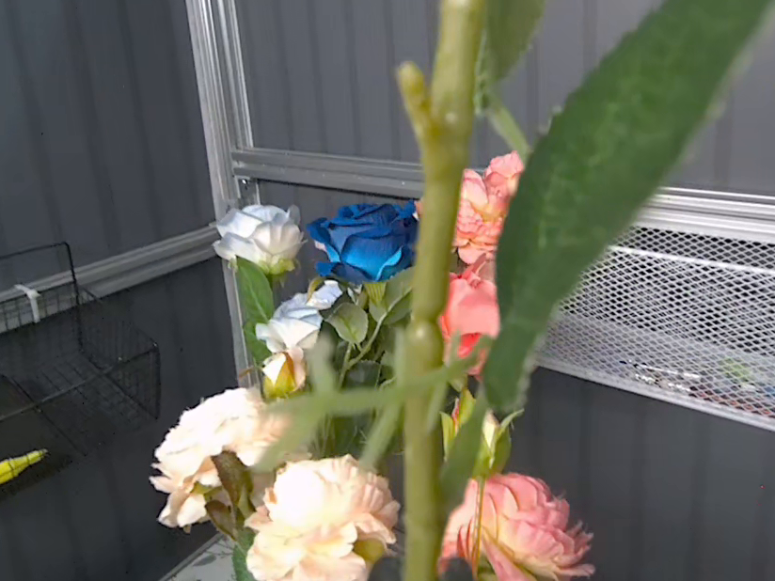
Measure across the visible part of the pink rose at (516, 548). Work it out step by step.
True span ≈ 3.9 cm
Endpoints: (497, 580), (551, 494)
Apparent span = sqrt((551 - 497)^2 + (580 - 494)^2) = 102 px
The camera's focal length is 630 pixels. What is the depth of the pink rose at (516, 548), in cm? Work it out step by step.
Distance from the camera = focal length * true span / apparent span = 630 * 3.9 / 102 = 24.1 cm
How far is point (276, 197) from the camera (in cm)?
85.4
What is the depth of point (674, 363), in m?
0.47
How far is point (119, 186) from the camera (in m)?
0.75
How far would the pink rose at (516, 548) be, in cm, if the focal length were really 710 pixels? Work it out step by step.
Distance from the camera = focal length * true span / apparent span = 710 * 3.9 / 102 = 27.1 cm
